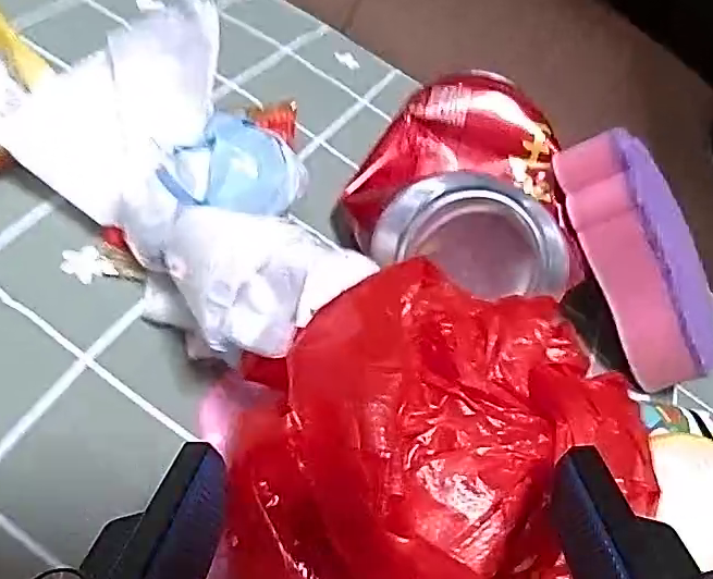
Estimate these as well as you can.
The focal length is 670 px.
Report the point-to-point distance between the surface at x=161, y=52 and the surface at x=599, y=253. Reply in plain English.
A straight line from the surface at x=161, y=52 to the surface at x=599, y=253 would be 16.6 centimetres long.
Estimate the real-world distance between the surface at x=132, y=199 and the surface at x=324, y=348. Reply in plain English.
As the crow flies, the surface at x=132, y=199 to the surface at x=324, y=348 is 8.7 centimetres.
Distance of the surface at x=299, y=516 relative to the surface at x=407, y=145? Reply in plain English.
The distance of the surface at x=407, y=145 from the surface at x=299, y=516 is about 16.5 centimetres.
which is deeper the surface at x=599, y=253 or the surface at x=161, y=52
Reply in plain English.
Of the surface at x=599, y=253 and the surface at x=161, y=52, the more distant from the viewpoint is the surface at x=599, y=253.
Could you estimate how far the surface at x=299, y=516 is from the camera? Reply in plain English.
The distance between the camera and the surface at x=299, y=516 comes out to 11.5 centimetres.
